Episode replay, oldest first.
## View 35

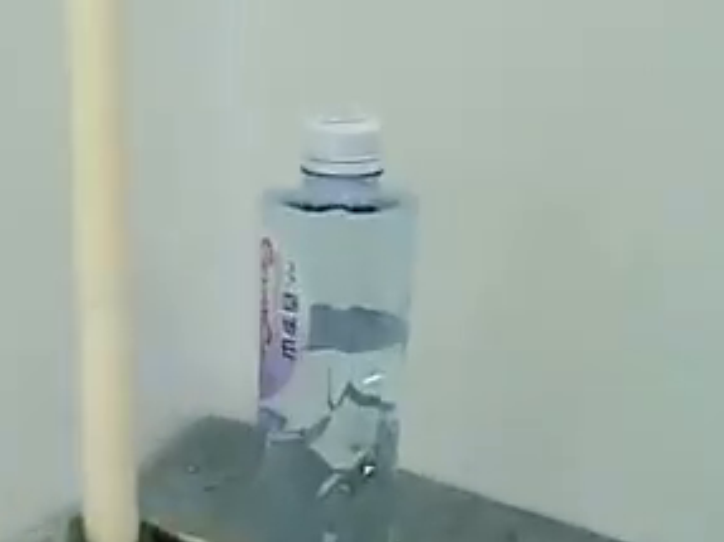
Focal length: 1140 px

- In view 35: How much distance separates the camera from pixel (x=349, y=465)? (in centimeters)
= 46.3
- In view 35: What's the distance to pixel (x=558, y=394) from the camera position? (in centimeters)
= 61.1
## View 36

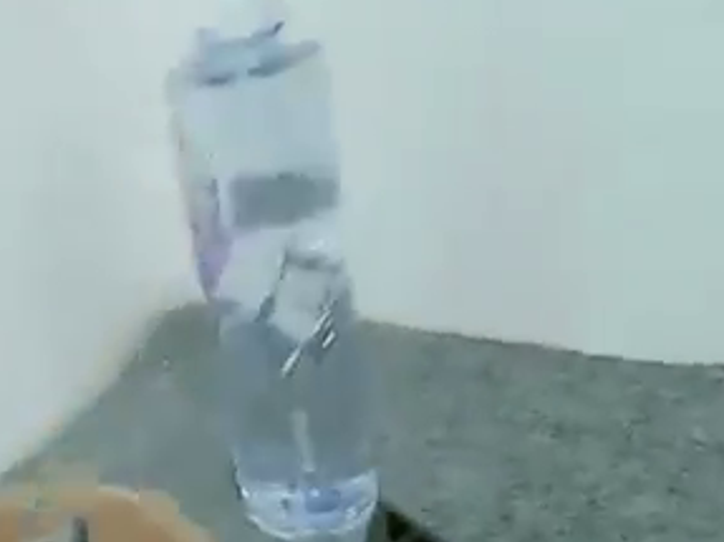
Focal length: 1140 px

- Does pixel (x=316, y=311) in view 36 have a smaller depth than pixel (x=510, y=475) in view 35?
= Yes.
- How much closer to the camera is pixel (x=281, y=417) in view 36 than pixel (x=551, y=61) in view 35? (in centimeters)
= 12.3
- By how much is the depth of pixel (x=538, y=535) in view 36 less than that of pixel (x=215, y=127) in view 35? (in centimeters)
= 22.1
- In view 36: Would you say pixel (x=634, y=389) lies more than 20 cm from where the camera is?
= Yes.
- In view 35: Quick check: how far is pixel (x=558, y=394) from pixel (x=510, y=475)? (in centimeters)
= 5.5
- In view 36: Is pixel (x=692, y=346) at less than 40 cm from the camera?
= No.
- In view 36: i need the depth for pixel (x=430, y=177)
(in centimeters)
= 60.3
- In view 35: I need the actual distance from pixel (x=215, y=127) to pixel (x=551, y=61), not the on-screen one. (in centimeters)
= 18.0
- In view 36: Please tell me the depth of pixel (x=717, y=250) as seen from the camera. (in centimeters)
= 55.0
